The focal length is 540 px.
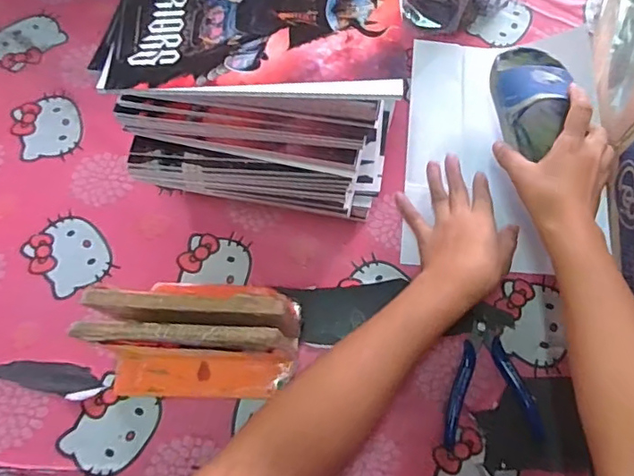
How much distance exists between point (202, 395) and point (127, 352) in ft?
0.262

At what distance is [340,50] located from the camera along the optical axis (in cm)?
35.6

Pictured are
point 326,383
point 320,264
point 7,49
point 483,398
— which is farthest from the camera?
point 7,49

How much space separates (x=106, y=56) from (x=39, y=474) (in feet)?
1.190

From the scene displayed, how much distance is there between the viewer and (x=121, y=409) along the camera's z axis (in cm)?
52.7

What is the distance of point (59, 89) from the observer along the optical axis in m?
0.657

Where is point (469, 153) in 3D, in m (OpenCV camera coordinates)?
(0.171, -0.095, 0.575)

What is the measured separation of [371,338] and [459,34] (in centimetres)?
40.8

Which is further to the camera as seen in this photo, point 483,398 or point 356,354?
point 483,398

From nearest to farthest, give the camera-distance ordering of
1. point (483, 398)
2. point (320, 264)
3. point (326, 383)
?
point (326, 383) → point (483, 398) → point (320, 264)

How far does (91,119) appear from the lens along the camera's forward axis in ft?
2.104

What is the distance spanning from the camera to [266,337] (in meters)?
0.426

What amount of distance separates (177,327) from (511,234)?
1.019 feet

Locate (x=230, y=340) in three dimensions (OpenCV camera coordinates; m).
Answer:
(-0.063, 0.076, 0.428)

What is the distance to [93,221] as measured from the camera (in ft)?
1.939

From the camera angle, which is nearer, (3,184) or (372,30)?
(372,30)

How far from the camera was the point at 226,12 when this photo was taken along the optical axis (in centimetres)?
37.7

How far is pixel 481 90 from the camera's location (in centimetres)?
59.7

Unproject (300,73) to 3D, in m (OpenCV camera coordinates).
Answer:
(-0.010, -0.110, 0.352)

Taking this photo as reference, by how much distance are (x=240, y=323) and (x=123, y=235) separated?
0.221 metres

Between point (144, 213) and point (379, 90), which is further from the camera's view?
point (144, 213)

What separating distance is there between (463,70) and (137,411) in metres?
0.493

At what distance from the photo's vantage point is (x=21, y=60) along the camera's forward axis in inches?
26.27
